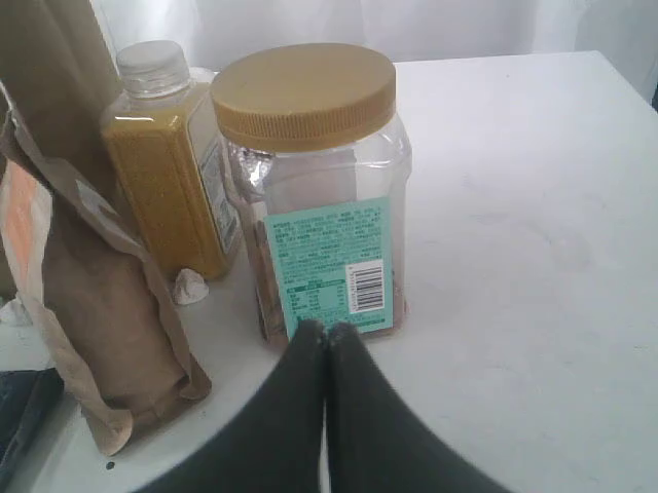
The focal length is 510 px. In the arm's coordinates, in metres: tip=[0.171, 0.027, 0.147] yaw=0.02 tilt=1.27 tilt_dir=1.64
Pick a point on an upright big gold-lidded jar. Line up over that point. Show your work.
Upright big gold-lidded jar: at (315, 176)
Spot straight below the gripper: below the image
Gap right in the image ≈ -0.009 m
Gap up in the image ≈ 0.129 m
Image right, in the arm's axes = (cos(yaw), sin(yaw)) = (cos(0.02), sin(0.02)) = (1.000, 0.020)
Image up, in the arm's axes = (-sin(yaw), cos(yaw)) = (-0.020, 1.000)
Move = gap right · image right + gap up · image up = -0.009 · (1.000, 0.020) + 0.129 · (-0.020, 1.000) = (-0.012, 0.129) m
Target = tip + move = (0.171, 0.027) + (-0.012, 0.129) = (0.159, 0.156) m
Distance to move = √((-0.012)² + 0.129²) = 0.130 m
Lined up before the move (within 0.02 m)? 0.130 ≥ 0.02, so no
